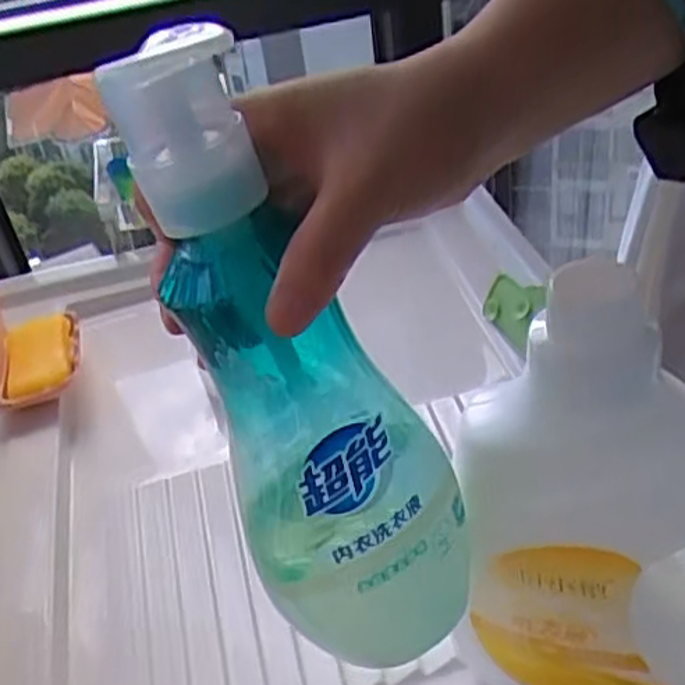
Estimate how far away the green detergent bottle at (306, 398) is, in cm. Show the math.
Endpoints: (180, 26), (403, 661)
Physical size ≈ 28.1 cm
Size in the image = √((403 - 180)² + (661 - 26)²) = 673 px
Focal length ≈ 860 px
Distance = focal length × physical size / size in the image = 860 × 28.1 / 673 = 35.9 cm
